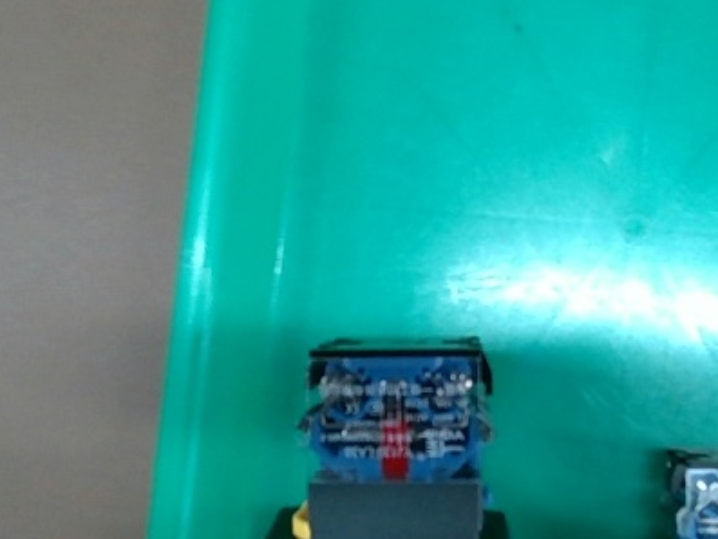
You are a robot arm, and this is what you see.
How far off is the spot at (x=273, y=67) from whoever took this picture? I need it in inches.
8 in

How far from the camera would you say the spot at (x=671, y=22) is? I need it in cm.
20 cm

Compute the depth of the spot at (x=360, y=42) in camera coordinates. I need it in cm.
22 cm

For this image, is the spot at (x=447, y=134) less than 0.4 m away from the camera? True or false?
true

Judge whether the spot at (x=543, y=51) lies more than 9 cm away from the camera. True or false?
true

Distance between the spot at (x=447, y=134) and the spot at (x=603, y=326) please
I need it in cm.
7 cm

